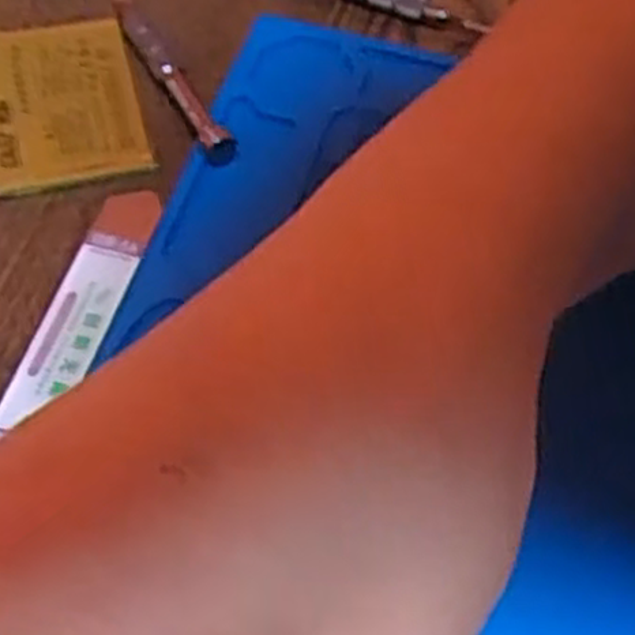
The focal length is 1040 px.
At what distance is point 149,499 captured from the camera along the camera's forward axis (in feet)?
0.414

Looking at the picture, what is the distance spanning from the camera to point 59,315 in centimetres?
33.1

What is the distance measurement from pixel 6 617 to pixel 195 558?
0.023 metres

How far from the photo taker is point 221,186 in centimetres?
36.2

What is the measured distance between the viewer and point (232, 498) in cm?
12.9

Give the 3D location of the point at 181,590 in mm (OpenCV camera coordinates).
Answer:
(-16, 33, 124)

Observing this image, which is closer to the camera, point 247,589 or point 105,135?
point 247,589

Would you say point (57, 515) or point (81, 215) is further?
point (81, 215)

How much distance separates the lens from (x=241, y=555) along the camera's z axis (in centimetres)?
12.8

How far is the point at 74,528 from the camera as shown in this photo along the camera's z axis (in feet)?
0.406

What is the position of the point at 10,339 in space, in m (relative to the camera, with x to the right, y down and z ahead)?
(-0.096, 0.007, 0.329)

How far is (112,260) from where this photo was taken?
339 mm

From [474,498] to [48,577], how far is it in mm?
58

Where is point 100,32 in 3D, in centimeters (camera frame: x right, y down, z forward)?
(-8.2, -10.7, 40.0)

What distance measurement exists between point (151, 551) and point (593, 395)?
19.2 cm

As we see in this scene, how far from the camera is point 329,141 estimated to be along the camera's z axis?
374 mm

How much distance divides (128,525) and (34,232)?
0.245m

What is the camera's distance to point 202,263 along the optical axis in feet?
1.131

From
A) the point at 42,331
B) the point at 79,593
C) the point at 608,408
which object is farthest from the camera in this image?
the point at 42,331

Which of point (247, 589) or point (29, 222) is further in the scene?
point (29, 222)

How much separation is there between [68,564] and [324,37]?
12.21 inches

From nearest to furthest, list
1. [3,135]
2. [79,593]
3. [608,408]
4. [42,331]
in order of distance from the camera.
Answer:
1. [79,593]
2. [608,408]
3. [42,331]
4. [3,135]

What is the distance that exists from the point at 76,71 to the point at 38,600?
0.297 m
